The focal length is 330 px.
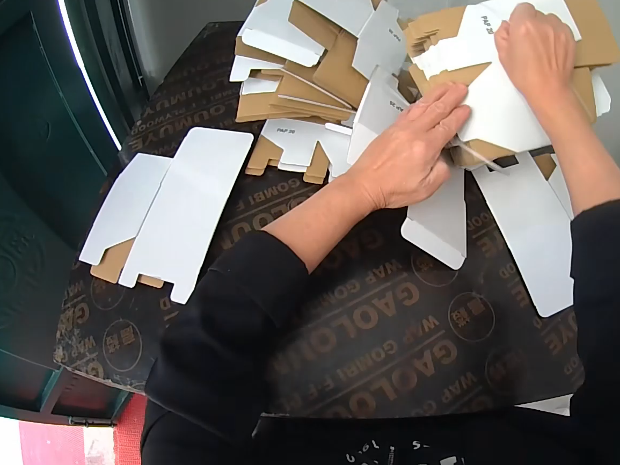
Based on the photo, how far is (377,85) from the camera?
1.333 feet

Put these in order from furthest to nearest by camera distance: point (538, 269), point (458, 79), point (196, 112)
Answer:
point (196, 112) → point (538, 269) → point (458, 79)

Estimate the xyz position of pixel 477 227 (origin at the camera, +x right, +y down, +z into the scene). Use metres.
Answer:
(0.229, -0.008, 0.411)

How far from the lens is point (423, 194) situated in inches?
11.92

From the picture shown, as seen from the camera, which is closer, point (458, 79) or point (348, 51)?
point (458, 79)

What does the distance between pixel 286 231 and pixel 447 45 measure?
0.907 ft

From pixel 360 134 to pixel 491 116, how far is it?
0.495 feet

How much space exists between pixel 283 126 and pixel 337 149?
0.311 feet

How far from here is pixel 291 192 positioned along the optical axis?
0.440 metres

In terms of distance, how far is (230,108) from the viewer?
52.0 cm

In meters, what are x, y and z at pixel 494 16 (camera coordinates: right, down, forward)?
(0.200, -0.264, 0.285)

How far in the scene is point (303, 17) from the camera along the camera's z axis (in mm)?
390

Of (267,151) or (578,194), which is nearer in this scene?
(578,194)

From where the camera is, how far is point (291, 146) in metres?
0.459

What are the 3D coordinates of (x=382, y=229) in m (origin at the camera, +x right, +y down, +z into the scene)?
(0.091, -0.003, 0.409)

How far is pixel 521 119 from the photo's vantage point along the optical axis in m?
0.296

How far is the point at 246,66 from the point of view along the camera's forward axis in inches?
16.54

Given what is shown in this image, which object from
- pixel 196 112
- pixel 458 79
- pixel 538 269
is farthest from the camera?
pixel 196 112

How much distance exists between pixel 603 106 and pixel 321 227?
1.381 feet

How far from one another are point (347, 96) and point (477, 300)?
308 millimetres

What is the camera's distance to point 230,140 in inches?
17.99

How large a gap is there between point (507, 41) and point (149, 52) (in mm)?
1281

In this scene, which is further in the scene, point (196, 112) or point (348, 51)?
point (196, 112)
